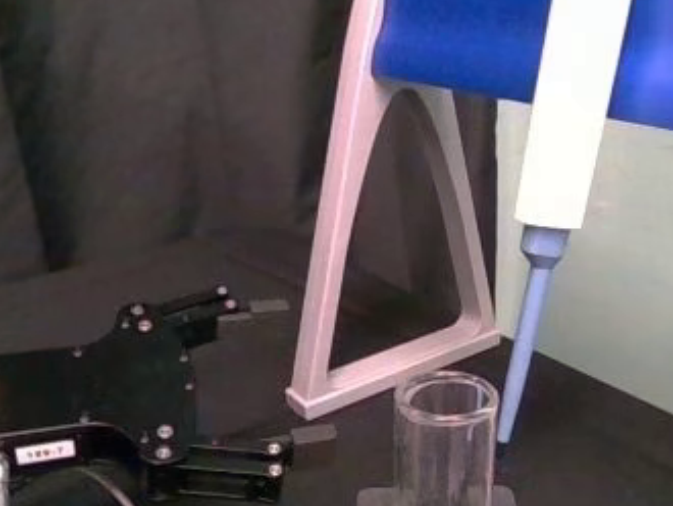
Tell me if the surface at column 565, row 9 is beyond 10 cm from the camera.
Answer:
yes
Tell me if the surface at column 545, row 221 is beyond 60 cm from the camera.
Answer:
no
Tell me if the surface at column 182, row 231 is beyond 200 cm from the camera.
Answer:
no
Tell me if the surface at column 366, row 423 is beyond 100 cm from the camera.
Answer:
no
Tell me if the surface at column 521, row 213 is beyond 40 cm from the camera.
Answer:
no
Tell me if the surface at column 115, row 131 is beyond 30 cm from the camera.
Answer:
yes
